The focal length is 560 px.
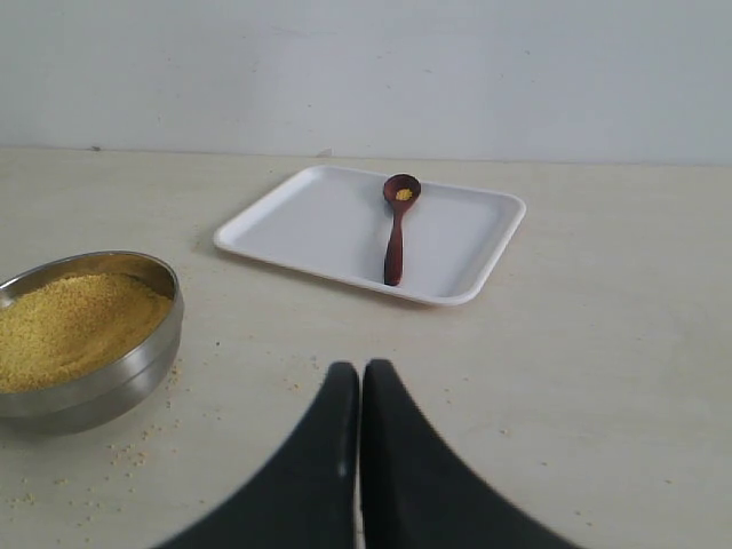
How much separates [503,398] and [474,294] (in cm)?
9.6

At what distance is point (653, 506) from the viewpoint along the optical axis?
0.294 meters

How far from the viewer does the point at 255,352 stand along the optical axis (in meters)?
0.411

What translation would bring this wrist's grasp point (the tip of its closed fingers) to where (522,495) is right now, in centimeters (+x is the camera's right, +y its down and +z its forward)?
(8.5, 9.9, 18.3)

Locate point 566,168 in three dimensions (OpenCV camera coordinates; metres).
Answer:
(0.228, -0.093, 0.637)

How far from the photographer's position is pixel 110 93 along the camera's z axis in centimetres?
72.6

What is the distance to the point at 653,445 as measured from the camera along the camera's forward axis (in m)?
0.325

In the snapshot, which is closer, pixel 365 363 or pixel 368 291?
pixel 365 363

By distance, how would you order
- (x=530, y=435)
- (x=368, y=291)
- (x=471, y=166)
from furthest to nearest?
(x=471, y=166)
(x=368, y=291)
(x=530, y=435)

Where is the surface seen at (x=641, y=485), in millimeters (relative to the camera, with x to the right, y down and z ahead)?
(148, 125, 304)

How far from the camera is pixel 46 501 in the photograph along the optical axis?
0.319 m

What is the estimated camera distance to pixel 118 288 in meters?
0.413

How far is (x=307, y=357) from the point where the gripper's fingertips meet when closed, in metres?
0.289

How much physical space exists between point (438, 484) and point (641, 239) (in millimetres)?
493

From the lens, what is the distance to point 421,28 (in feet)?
1.961

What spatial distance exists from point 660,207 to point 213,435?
0.457 meters

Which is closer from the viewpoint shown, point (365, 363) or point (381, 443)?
point (381, 443)

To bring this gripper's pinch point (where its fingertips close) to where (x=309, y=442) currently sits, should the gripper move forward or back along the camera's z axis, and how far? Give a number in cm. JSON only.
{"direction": "back", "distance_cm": 3.7}

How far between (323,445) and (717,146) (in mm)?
657

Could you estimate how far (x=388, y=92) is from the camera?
2.115 ft

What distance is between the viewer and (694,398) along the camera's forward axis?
35.1cm

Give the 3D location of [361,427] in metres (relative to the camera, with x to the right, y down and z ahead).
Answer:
(0.000, 0.030, 0.095)

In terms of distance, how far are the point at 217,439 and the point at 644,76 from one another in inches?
20.75

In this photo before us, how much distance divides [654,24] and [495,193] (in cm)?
21.8

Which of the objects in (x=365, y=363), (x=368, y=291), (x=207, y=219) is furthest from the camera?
(x=207, y=219)

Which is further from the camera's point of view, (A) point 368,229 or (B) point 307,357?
(A) point 368,229

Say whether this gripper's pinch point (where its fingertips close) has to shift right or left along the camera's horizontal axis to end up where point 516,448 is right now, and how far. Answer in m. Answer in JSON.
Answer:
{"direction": "right", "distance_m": 0.089}
